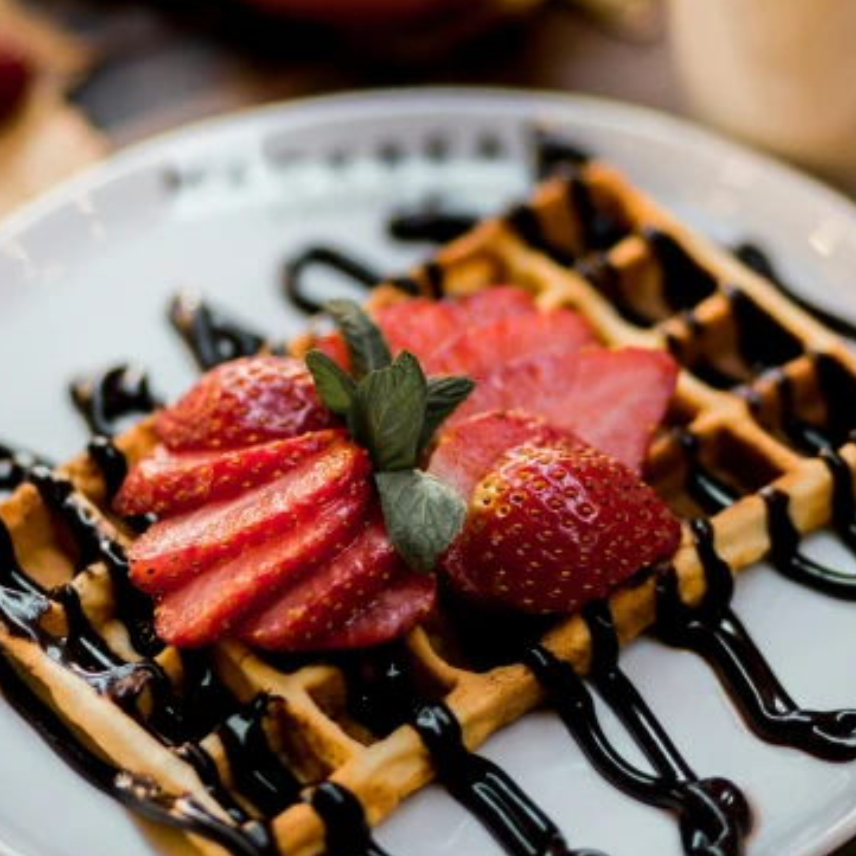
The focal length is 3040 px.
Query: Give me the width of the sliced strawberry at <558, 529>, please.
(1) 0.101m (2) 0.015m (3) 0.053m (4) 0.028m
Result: 4
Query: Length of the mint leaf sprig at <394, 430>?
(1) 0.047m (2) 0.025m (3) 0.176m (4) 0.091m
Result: 1
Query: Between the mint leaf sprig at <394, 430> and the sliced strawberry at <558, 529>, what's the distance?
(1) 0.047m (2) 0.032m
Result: 2
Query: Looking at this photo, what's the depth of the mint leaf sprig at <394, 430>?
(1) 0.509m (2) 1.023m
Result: 1
